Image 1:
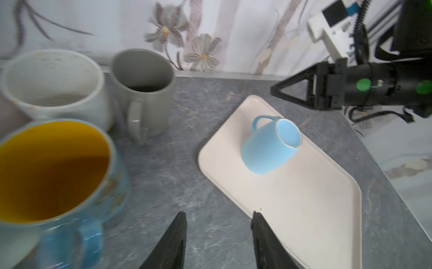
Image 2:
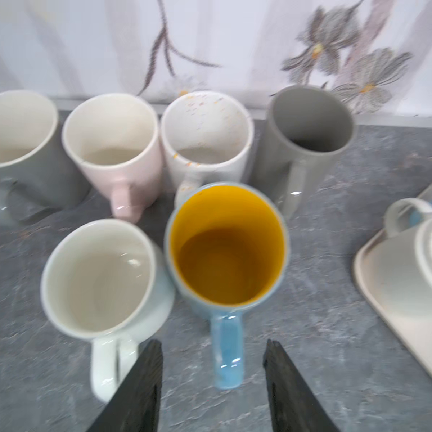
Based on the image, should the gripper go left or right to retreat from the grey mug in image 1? right
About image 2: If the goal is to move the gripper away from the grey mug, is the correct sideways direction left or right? left
